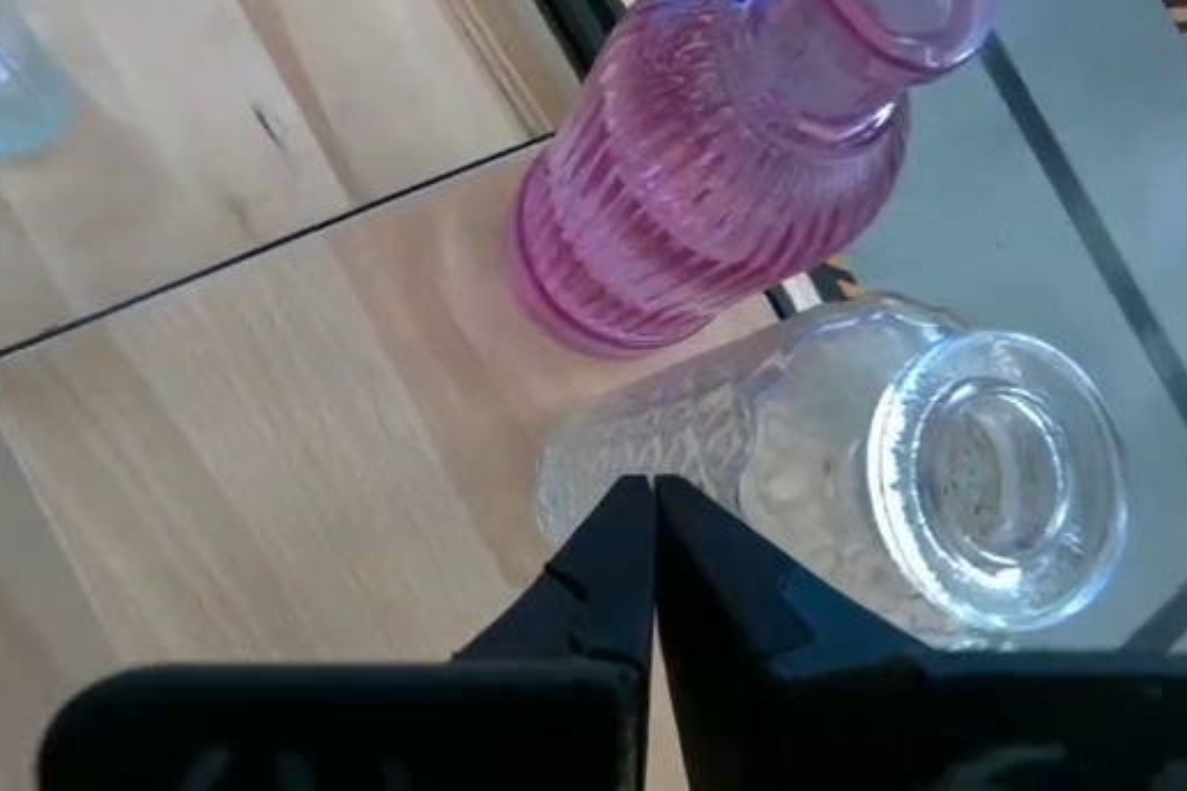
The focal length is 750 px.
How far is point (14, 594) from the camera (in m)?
0.203
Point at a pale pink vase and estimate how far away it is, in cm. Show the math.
Position in the image: (732, 150)
Edges: (604, 49), (874, 215)
Apparent size = sqrt((874 - 604)^2 + (215 - 49)^2) = 317 px
Physical size: about 5.7 cm
Depth = focal length * physical size / apparent size = 750 * 5.7 / 317 = 13.5 cm
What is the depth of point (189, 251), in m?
0.228
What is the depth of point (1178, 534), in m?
1.456
